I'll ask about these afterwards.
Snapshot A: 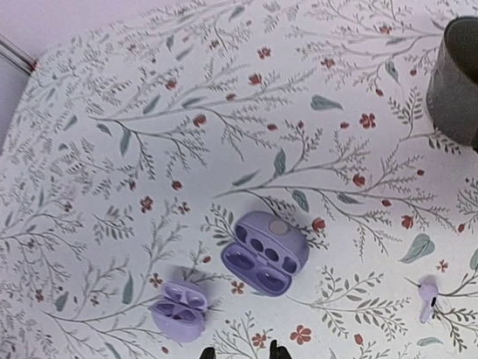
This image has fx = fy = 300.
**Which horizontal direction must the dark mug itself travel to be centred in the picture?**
left

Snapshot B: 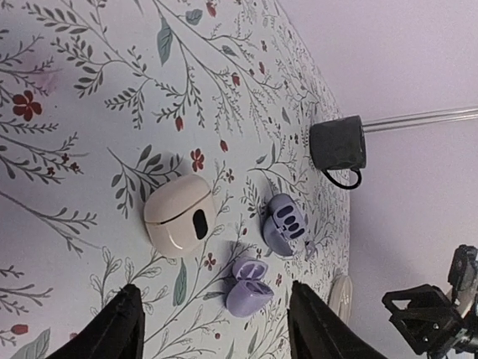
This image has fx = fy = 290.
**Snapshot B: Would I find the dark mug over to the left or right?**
right

